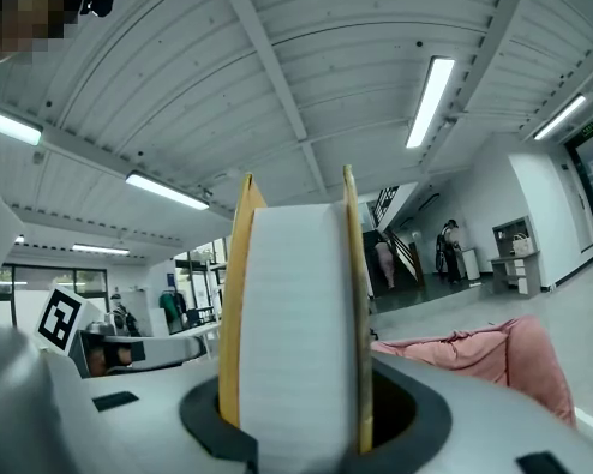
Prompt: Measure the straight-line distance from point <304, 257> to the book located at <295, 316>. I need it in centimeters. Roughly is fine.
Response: About 3 centimeters, straight-line.

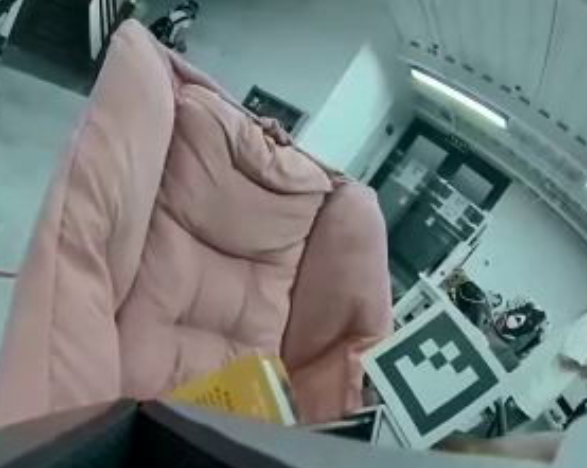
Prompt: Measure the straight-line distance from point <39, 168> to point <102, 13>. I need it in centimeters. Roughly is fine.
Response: About 424 centimeters, straight-line.

